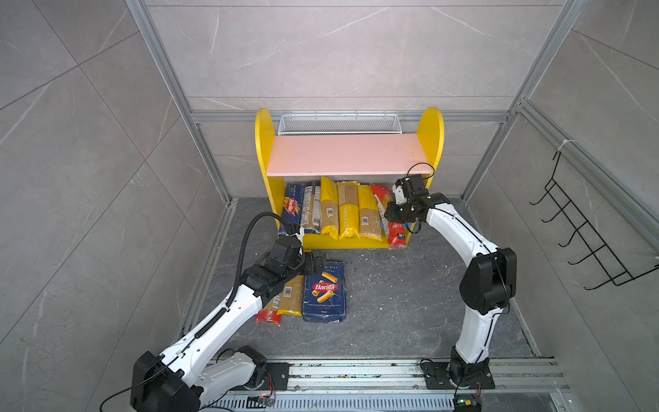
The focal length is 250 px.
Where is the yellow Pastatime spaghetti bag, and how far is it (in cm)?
(348, 192), 102.3 cm
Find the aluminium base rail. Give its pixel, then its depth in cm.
(312, 379), 76.0 cm
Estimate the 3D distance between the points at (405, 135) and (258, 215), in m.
0.581
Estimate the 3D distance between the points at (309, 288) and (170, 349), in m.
0.485
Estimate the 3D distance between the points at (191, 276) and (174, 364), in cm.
65.4
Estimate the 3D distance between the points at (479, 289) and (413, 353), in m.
0.408
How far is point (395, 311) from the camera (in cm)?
88.1
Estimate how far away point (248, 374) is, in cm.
61.9
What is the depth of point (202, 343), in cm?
43.1
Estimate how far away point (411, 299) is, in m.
0.907
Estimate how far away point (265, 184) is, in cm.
76.3
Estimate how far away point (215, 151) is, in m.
1.075
